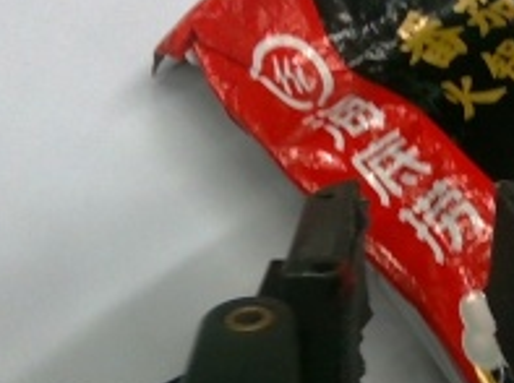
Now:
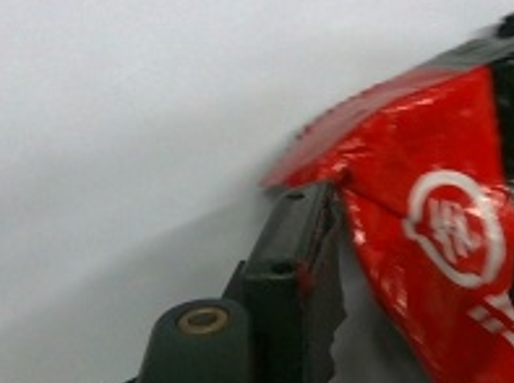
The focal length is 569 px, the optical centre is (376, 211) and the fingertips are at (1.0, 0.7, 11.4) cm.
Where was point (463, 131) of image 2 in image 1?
[286, 4]
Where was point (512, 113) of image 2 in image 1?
out of view
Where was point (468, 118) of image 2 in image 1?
out of view
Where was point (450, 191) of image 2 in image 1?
[285, 50]
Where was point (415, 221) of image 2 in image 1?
[258, 70]
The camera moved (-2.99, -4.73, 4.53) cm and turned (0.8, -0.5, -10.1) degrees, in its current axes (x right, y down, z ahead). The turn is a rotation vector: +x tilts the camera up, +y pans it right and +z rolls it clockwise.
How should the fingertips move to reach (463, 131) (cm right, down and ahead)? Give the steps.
In image 1: (286, 4)
Lens distortion: small
With the camera's turn undone = (286, 4) rotated by (-0.8, 0.5, 10.1) degrees = (328, 1)
Shift in x = 328 - 463 = -135 px
Pixels from centre = 328 - 376 = -48 px
Depth = (focal length · move right - pixels from centre · move ahead) / shift = (569 · (-2.99) - (-48) · 4.53) / (-135) = (-1701.31 - (-217.44)) / (-135) = -1483.87 / (-135) = 11.0 cm
Right of the camera = (x - centre x) · depth / focal length = (463 - 376) · 11.0 / 569 = 1.7 cm
Down from the camera = (y - centre y) · depth / focal length = (131 - 211) · 11.0 / 569 = -1.5 cm
From the fingertips = (right, down, depth) - fingertips = (1.7, -1.5, 11.0) - (1.0, 0.7, 11.4) = (0.7, -2.2, -0.4) cm
Between the fingers? no
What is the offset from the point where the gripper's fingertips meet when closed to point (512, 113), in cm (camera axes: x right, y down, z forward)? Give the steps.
In image 1: out of view, so can't triangulate
Estimated depth ≈ 11.6 cm
Right of the camera = (x - centre x) · depth / focal length = (512 - 376) · 11.6 / 569 = 2.8 cm
Down from the camera = (y - centre y) · depth / focal length = (113 - 211) · 11.6 / 569 = -2.0 cm
From the fingertips = (right, down, depth) - fingertips = (2.8, -2.0, 11.6) - (1.0, 0.7, 11.4) = (1.8, -2.7, 0.2) cm
Between the fingers? no
